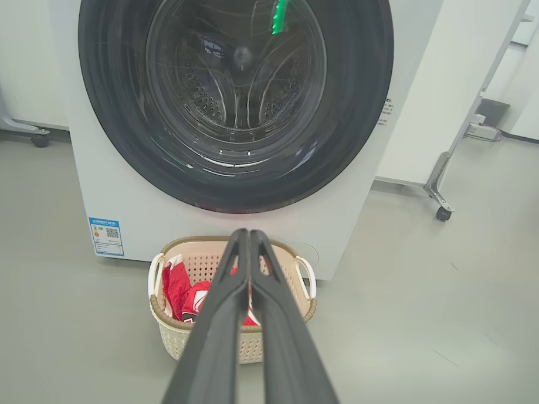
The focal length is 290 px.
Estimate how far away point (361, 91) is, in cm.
46.0
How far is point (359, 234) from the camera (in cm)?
92.8
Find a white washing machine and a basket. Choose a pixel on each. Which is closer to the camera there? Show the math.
White washing machine: at (237, 80), depth ≈ 53.6 cm
Basket: at (200, 249), depth ≈ 62.5 cm
Compare the depths: 53.6 < 62.5
Closer: white washing machine
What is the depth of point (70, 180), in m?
0.907
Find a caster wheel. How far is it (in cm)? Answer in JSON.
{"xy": [39, 139], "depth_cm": 105.8}
